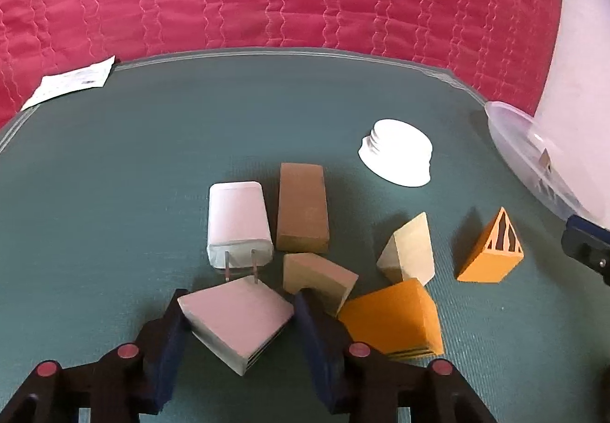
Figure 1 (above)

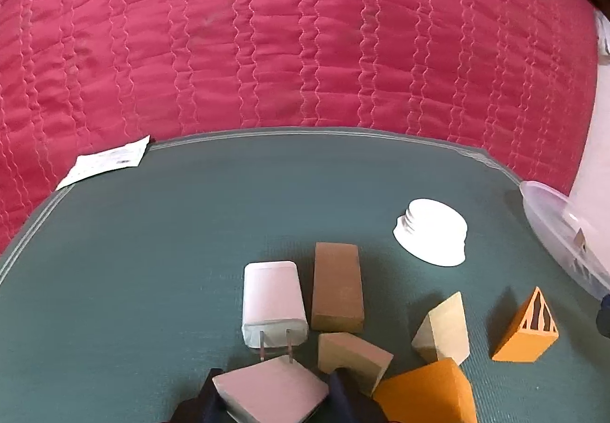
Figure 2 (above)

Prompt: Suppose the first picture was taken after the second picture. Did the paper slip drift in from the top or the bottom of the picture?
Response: The bottom.

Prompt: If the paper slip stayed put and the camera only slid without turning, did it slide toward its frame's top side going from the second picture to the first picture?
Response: No.

